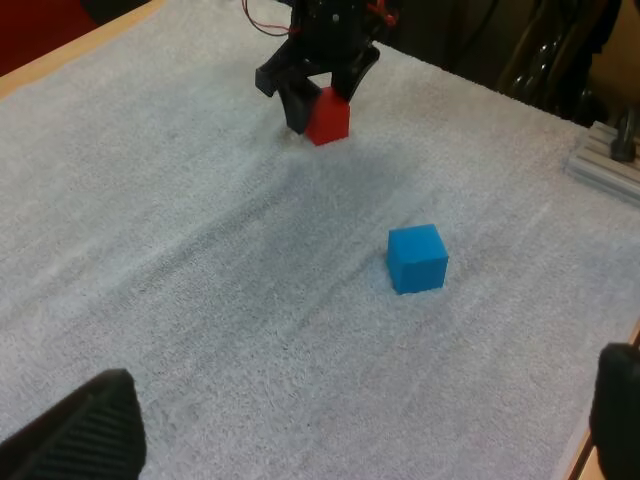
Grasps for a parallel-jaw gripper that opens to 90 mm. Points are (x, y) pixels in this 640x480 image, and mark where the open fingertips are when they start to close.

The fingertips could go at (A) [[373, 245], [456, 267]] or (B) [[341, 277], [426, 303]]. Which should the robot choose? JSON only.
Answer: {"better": "A", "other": "slips"}

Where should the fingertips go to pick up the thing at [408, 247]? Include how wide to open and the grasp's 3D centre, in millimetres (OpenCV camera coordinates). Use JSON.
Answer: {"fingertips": [[366, 277], [461, 258]], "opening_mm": 87, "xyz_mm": [70, 14, 516]}

